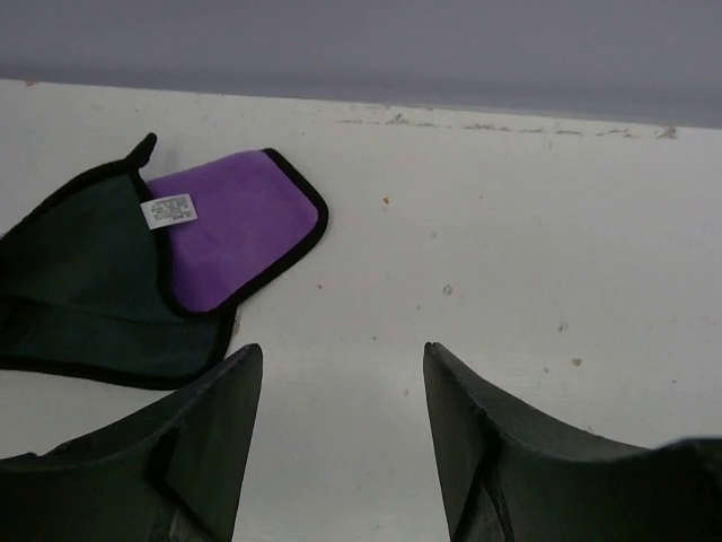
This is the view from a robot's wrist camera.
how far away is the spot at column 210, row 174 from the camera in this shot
34.7 centimetres.
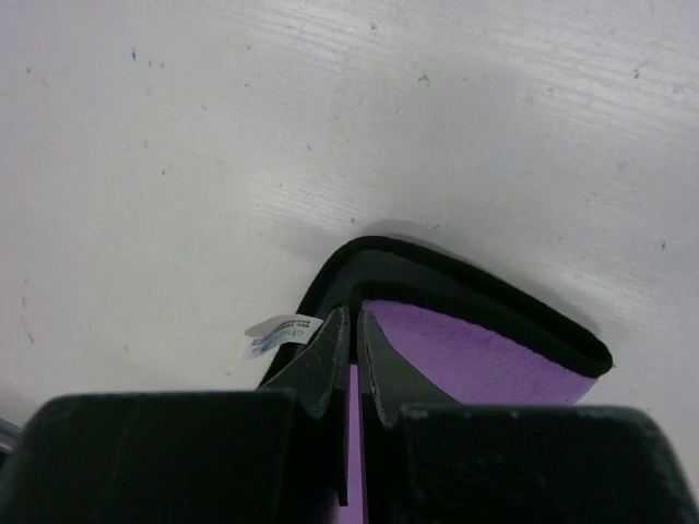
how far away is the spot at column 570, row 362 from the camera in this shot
21.2 centimetres.
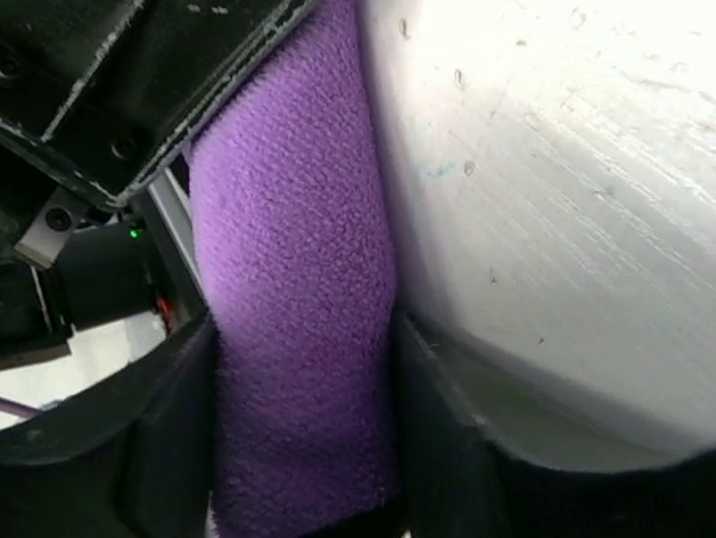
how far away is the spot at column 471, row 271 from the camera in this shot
12.4 centimetres.
